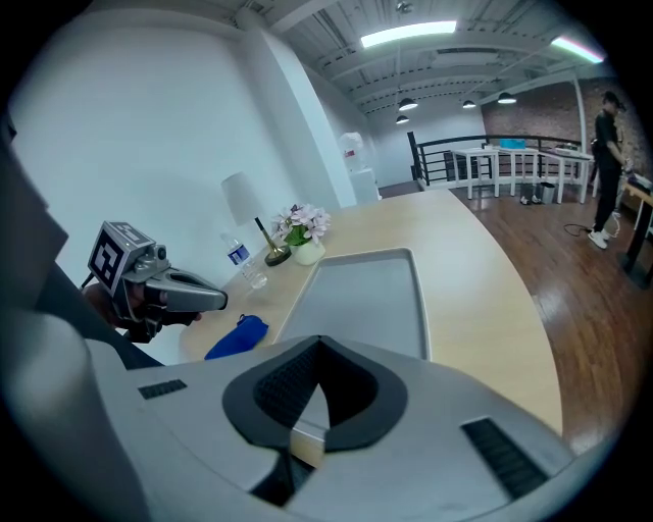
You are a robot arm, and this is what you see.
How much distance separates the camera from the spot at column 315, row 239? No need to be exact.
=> Close to 0.47 meters.
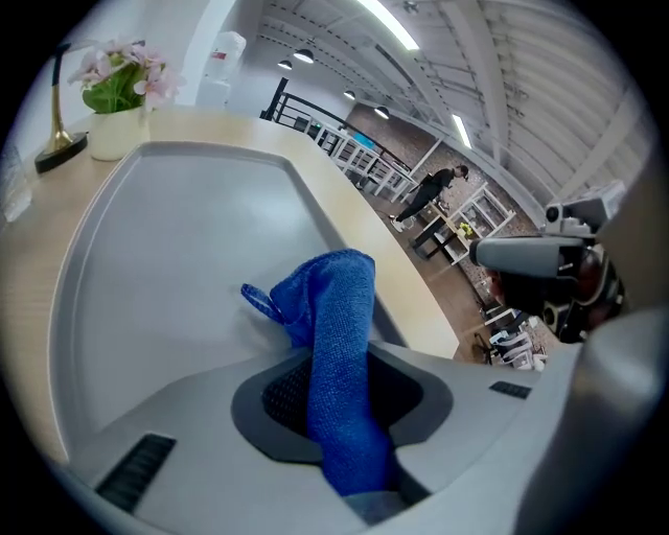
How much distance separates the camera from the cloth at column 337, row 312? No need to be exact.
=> Close to 0.10 meters.
